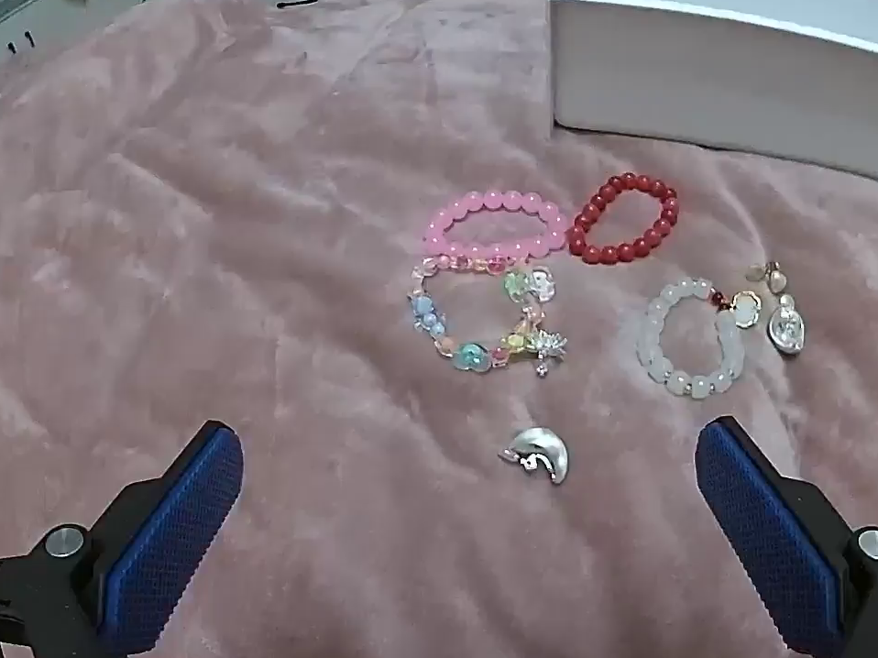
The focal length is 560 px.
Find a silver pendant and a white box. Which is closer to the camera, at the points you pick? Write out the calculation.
Silver pendant: at (536, 447), depth ≈ 21.6 cm
White box: at (709, 50), depth ≈ 29.9 cm
Compare the depths: 21.6 < 29.9
Closer: silver pendant
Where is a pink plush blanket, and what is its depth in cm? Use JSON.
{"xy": [148, 228], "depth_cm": 32.0}
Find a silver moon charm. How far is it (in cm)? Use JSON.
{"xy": [785, 328], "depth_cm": 24.7}
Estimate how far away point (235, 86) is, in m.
0.44
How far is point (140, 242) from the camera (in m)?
0.31
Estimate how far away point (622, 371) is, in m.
0.24
